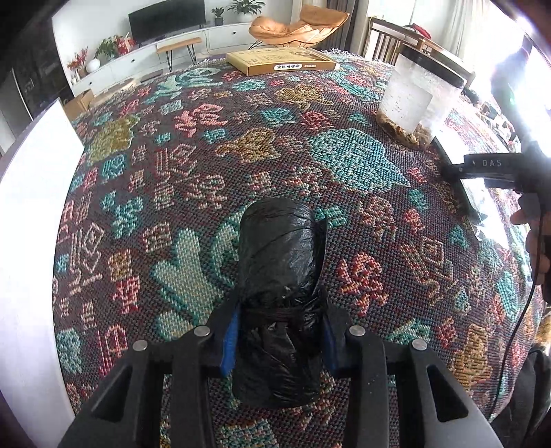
* **depth at the spot at [240, 138] (inches):** 7.5
* **depth at the spot at [337, 349] (inches):** 2.7
* **range to the spot at [304, 227] (inches):** 4.2
* **deeper object, the spot at [374, 209] vs the spot at [360, 75]:** spot at [360, 75]
* **sensor-to-spot at [137, 216] distance (inches):** 5.7
* **lens-to-spot at [224, 257] distance (inches):** 5.4
* **the spot at [224, 257] distance from the spot at [374, 209] (inches):** 4.8
